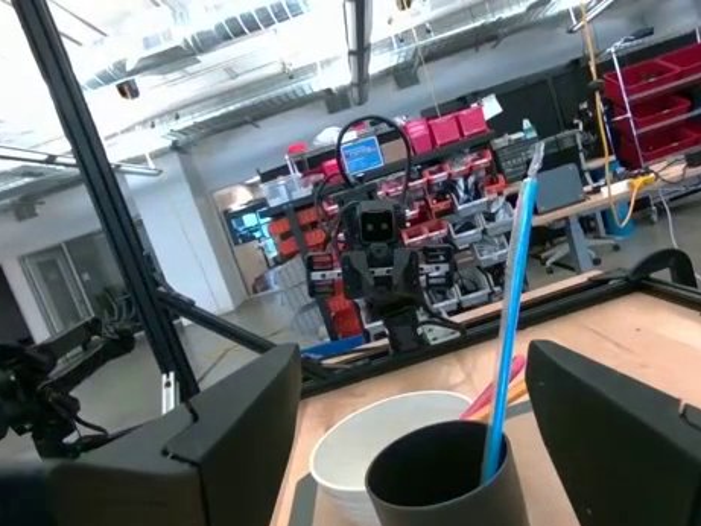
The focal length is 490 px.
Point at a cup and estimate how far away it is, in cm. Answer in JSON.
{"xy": [441, 510], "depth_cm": 21.8}
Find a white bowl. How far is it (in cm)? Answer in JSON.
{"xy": [394, 417], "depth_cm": 47.8}
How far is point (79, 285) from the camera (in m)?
5.10
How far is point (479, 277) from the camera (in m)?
2.39
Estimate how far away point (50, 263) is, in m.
5.05
